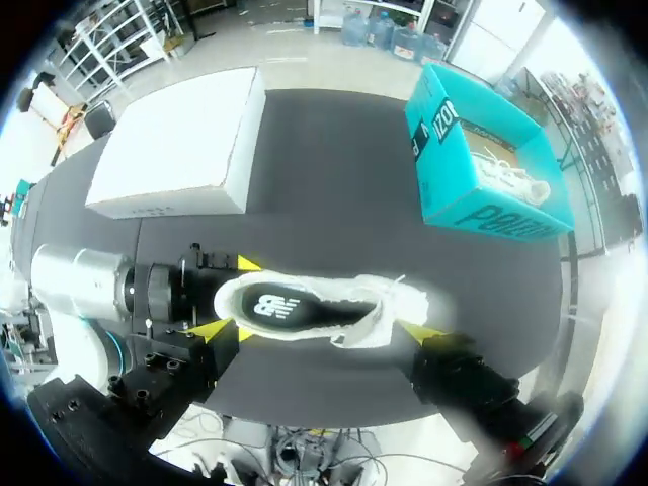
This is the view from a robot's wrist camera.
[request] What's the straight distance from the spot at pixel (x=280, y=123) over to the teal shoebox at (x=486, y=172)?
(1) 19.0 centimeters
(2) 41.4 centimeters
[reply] (2)
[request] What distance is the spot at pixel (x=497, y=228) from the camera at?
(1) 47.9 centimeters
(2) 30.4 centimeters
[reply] (2)
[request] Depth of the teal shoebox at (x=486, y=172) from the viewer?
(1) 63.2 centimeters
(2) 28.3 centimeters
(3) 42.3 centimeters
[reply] (2)
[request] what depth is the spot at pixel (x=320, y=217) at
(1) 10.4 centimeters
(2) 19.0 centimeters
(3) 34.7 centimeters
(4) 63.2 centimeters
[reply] (3)
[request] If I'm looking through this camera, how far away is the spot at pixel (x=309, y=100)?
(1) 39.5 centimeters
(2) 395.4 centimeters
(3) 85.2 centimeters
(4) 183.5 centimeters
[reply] (1)
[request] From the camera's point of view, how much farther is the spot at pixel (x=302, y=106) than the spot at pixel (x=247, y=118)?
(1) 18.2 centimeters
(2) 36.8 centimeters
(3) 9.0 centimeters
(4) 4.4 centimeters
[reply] (3)
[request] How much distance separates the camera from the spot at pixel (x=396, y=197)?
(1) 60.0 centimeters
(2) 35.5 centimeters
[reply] (2)
